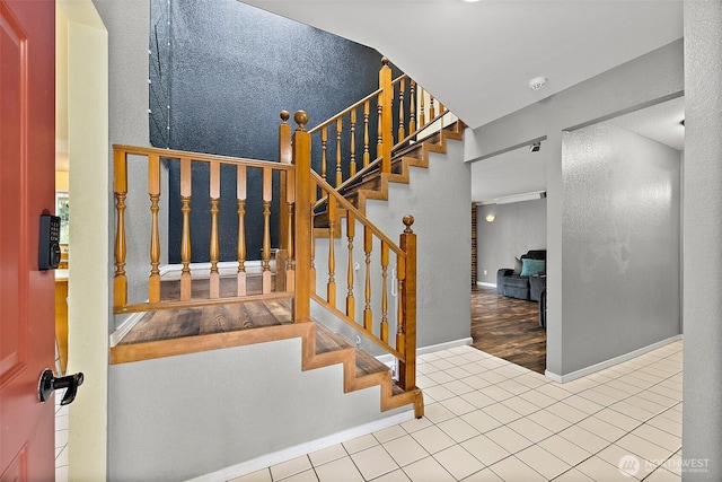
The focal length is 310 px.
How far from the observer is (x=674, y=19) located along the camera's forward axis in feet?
6.22

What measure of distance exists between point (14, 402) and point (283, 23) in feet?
15.5

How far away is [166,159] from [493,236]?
8.08m

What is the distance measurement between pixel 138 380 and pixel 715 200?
250cm

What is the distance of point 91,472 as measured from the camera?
1.44 metres

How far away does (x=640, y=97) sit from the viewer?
230cm

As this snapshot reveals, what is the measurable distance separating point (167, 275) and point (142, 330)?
1666 mm

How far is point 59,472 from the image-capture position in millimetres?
1760

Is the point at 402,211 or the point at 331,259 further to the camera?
the point at 402,211

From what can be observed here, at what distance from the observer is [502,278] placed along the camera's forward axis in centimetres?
742

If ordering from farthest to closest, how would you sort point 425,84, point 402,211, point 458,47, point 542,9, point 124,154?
1. point 402,211
2. point 425,84
3. point 458,47
4. point 542,9
5. point 124,154

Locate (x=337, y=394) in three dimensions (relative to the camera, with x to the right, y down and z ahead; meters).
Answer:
(-0.15, 0.99, 2.02)

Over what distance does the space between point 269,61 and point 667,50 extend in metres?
3.94

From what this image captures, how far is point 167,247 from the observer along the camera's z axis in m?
3.37

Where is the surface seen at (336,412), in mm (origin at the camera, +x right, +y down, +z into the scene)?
(-156, 1105, 2012)

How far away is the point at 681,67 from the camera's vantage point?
2076 mm

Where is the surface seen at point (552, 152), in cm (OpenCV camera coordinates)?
(179, -82, 292)

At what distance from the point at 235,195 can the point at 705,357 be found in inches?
153

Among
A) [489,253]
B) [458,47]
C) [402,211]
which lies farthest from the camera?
[489,253]

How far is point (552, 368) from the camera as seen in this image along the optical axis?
2.95 metres

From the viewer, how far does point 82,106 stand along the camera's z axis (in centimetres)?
139

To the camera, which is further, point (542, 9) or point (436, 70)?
point (436, 70)
